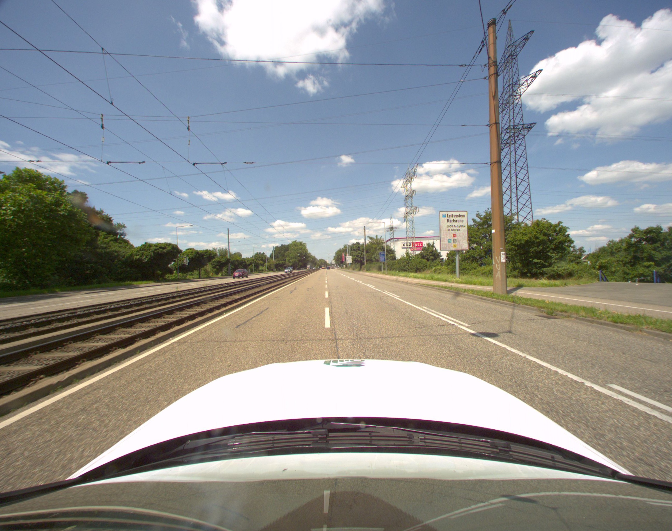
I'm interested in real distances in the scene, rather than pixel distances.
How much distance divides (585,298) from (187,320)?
14.3 meters

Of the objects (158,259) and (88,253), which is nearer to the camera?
(88,253)

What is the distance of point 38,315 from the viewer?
9895mm

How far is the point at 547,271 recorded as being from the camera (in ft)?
69.7

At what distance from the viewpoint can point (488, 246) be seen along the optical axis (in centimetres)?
3160

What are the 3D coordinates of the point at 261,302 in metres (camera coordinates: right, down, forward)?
(-3.51, 1.69, 11.20)

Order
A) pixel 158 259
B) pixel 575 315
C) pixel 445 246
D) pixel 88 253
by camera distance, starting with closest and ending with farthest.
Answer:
pixel 575 315 < pixel 445 246 < pixel 88 253 < pixel 158 259

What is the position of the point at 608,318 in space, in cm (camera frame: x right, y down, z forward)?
(641, 129, 601)

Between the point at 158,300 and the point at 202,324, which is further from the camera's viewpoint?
the point at 158,300

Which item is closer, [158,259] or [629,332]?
[629,332]

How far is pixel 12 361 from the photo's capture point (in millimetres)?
4768

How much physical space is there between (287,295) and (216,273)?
58.5m

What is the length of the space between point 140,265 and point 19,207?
14.7 m

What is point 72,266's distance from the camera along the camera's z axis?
1023 inches

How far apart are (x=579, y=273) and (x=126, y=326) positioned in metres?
27.6

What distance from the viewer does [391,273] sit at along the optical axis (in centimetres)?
3782

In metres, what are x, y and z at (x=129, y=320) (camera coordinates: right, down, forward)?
(-7.03, 1.85, 8.36)

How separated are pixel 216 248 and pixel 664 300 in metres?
71.3

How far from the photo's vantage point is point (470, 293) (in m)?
11.7

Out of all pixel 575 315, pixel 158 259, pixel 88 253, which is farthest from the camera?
pixel 158 259

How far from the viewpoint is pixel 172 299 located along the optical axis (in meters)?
14.7

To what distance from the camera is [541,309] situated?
25.4ft

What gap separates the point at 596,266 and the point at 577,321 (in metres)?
24.0
